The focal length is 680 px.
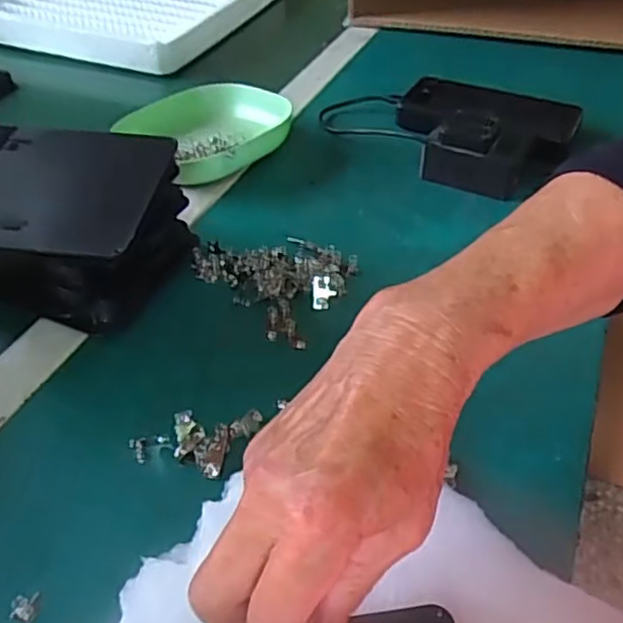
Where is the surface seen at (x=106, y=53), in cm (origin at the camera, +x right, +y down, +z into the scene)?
(-21.6, -27.1, 72.0)

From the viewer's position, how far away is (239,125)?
622mm

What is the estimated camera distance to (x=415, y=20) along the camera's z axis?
0.772m

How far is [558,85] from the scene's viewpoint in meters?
0.778

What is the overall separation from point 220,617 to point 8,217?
25.2cm

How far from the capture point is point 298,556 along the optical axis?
21.3cm

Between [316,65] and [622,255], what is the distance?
518 mm

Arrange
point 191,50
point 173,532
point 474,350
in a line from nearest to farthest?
point 474,350
point 173,532
point 191,50

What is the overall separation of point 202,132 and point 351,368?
455 mm

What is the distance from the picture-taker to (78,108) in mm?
764

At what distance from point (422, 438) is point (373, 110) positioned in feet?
1.556

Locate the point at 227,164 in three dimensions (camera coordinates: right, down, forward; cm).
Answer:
(-6.6, -11.5, 53.2)

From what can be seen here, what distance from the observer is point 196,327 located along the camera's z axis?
43.0 cm

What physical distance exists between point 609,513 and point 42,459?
104.1cm

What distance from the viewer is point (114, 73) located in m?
0.729

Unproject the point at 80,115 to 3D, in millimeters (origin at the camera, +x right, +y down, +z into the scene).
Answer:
(-256, -217, 756)

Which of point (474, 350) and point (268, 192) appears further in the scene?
point (268, 192)

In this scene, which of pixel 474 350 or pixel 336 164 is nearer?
pixel 474 350

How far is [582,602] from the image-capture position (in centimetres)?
28.8

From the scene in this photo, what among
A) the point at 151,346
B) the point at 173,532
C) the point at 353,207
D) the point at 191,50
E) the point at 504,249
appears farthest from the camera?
the point at 191,50

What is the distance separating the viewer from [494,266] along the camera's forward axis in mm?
273

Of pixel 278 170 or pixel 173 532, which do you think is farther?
pixel 278 170

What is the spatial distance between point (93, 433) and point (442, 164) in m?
0.336
